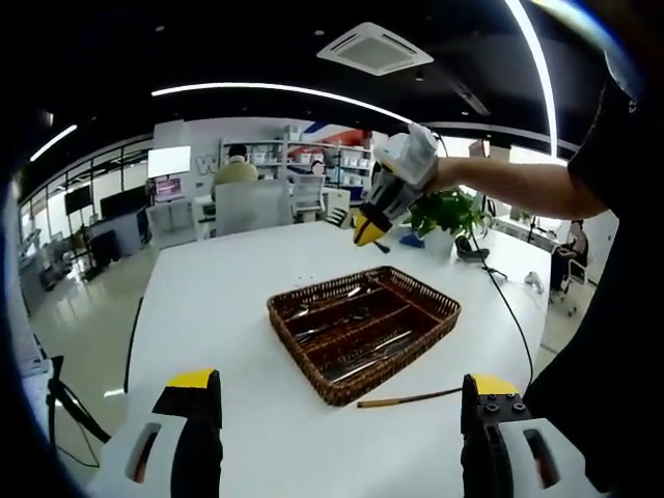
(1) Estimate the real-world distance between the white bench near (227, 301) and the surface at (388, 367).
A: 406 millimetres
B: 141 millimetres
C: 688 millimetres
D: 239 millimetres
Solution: A
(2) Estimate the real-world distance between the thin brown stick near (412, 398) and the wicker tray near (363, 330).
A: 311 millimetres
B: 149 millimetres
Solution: B
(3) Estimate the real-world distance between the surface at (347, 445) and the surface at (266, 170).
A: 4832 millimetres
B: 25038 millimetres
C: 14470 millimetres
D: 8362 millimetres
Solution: A
